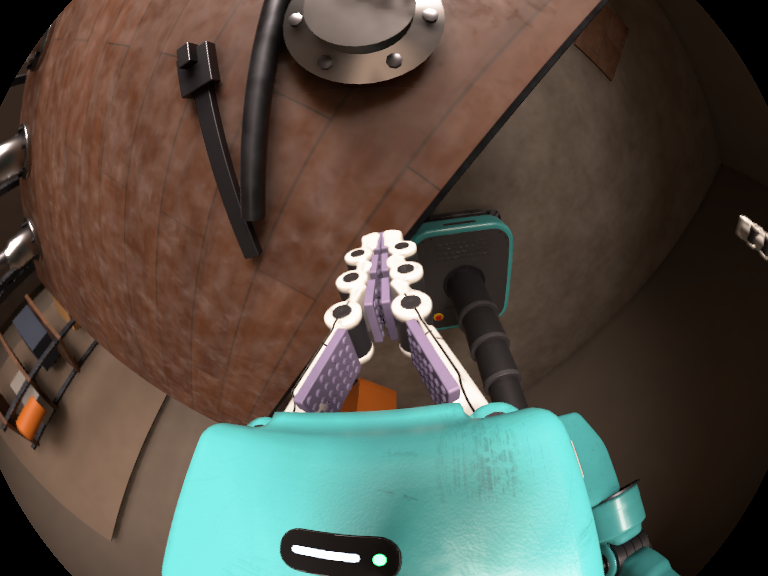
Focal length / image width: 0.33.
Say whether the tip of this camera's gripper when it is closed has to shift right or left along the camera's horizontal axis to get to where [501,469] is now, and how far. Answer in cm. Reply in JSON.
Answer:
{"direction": "right", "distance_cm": 1.8}

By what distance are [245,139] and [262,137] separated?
19mm

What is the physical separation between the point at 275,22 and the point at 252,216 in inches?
8.97

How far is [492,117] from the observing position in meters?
0.225

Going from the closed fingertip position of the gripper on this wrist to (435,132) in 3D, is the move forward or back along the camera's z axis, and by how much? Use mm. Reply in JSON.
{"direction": "forward", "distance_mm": 92}

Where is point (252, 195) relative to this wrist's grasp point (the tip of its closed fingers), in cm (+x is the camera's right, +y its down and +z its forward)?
(-15.0, -8.9, 10.3)

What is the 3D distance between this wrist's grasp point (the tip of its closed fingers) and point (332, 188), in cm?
17.5

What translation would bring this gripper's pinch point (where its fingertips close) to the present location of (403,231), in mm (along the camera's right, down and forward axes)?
(24, -53, 162)

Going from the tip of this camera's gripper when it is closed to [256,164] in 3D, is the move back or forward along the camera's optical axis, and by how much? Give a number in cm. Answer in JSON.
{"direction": "forward", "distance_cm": 8.5}

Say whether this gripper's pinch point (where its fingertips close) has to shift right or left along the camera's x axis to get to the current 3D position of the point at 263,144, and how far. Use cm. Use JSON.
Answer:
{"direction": "left", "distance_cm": 13.1}

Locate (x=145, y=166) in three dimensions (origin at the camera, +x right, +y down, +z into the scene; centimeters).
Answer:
(-36.4, -18.5, 23.7)

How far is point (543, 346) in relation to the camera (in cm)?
173.1

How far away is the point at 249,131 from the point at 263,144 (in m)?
0.023

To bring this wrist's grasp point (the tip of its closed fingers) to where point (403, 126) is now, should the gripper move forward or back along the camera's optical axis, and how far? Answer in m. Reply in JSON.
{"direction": "forward", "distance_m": 0.089}

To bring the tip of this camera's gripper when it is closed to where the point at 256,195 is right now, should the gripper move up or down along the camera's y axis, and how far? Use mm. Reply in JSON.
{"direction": "up", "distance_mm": 89}

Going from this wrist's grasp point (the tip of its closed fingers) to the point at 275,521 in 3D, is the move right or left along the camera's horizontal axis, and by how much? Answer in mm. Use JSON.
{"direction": "left", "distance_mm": 18}

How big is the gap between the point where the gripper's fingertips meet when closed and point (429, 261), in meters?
0.935

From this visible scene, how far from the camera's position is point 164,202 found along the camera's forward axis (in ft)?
0.899

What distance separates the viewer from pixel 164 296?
378 mm

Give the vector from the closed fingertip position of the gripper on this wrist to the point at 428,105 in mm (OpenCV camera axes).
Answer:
(48, -179, 74)
